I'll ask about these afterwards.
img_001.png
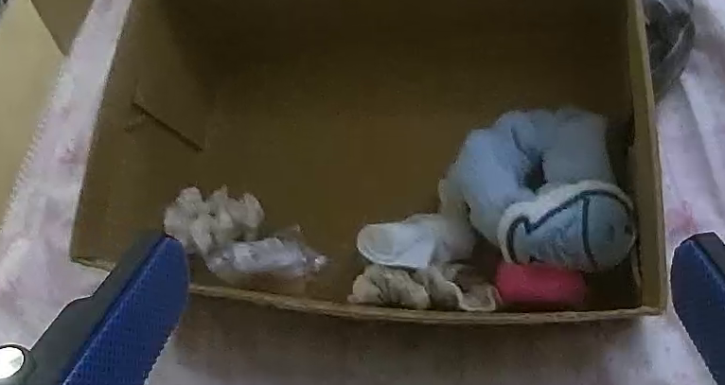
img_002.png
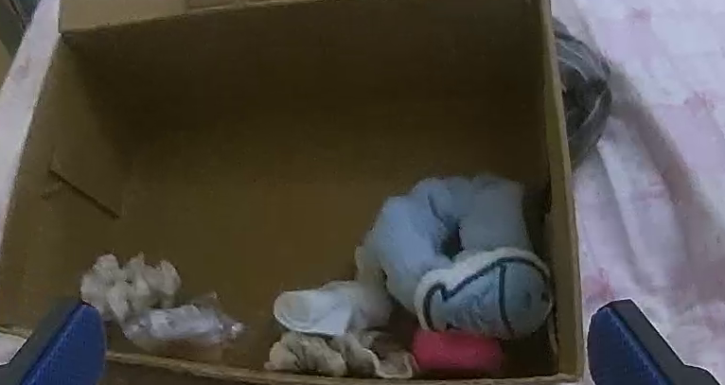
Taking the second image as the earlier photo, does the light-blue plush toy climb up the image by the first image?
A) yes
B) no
A)
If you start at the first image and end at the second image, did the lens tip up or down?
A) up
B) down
A)
